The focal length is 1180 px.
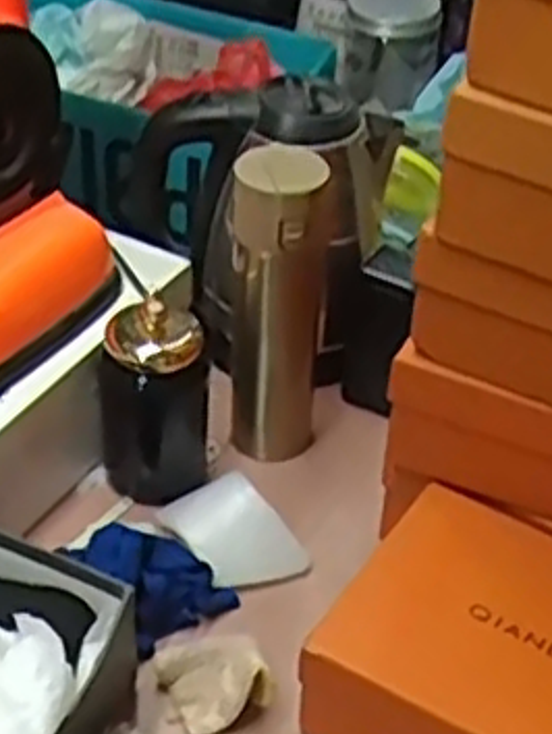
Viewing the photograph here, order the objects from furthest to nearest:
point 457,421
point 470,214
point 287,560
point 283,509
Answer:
point 283,509
point 287,560
point 457,421
point 470,214

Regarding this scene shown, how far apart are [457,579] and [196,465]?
249 mm

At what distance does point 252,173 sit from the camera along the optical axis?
79.8cm

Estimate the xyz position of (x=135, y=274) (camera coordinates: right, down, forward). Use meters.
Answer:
(-0.109, -0.070, 0.947)

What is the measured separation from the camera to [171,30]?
4.021ft

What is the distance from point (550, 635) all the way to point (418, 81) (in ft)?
2.19

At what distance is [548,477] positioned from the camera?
744 mm

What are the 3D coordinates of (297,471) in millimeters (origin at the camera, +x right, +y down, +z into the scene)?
(17, 84, 940)

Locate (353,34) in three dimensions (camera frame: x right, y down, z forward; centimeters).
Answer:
(7.6, -31.8, 120.0)

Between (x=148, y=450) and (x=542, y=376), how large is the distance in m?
0.30

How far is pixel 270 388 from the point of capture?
0.90 meters

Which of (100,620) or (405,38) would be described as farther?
(405,38)

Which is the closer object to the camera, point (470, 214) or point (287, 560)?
point (470, 214)

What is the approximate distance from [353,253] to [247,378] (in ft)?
0.47

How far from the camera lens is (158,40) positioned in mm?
1231

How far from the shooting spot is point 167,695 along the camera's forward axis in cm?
74.7

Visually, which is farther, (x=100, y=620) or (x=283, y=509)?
(x=283, y=509)

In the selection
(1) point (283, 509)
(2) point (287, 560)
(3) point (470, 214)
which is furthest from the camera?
(1) point (283, 509)

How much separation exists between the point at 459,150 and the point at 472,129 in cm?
1.5

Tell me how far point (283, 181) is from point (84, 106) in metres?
0.34

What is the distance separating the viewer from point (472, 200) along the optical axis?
65.7 centimetres

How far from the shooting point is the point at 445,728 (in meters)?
0.65

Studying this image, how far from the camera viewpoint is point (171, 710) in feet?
2.43
